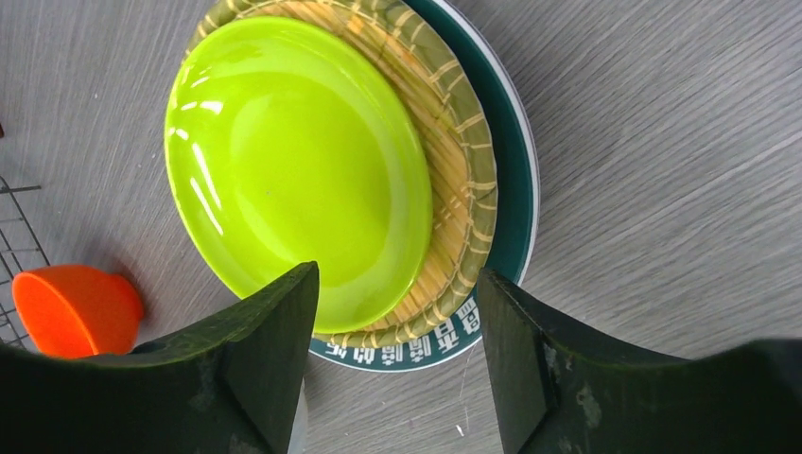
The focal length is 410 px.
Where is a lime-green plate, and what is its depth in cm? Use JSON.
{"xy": [299, 174], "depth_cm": 20.0}
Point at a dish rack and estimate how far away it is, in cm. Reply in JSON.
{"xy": [24, 255], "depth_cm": 45.0}
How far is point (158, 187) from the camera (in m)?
0.30
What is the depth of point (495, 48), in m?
0.17
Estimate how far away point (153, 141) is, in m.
0.29
